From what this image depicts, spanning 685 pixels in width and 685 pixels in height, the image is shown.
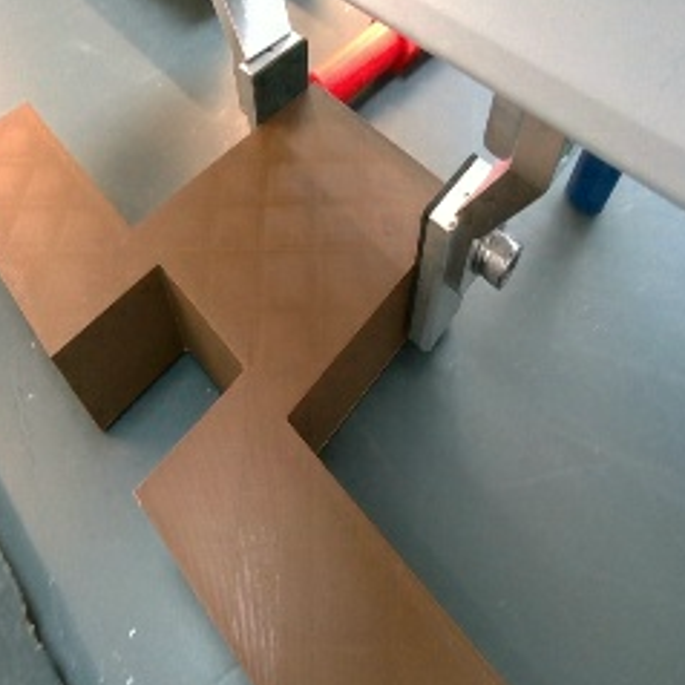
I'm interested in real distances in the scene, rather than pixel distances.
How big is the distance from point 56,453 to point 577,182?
0.615 feet

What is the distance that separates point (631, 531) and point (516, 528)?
31 mm

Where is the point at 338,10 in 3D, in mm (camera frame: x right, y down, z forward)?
(-2, -125, 223)

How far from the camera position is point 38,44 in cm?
20.3

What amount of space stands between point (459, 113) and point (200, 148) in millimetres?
109

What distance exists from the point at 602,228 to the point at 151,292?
0.16 m

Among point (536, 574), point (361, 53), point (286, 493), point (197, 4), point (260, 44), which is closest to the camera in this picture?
point (286, 493)

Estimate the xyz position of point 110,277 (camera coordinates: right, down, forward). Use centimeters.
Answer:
(-6.3, -1.3, 11.9)

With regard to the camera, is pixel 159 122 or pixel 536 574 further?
pixel 159 122

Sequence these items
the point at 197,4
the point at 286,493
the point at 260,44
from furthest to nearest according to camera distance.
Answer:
the point at 197,4
the point at 260,44
the point at 286,493

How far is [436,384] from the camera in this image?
139 mm

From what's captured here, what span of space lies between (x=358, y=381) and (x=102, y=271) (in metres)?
0.07

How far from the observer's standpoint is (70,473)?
12.2 centimetres

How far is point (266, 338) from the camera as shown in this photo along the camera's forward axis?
11.3 centimetres

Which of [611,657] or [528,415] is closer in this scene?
[611,657]

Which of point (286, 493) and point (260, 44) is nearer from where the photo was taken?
point (286, 493)

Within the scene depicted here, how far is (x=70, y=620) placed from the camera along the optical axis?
10.7 centimetres

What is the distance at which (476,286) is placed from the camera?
0.510ft

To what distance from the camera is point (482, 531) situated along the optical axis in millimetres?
121

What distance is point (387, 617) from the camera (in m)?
0.09

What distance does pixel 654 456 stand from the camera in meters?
0.13

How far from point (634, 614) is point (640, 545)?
0.01 meters

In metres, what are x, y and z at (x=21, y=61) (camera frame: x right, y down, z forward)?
(-0.147, -0.096, 0.197)
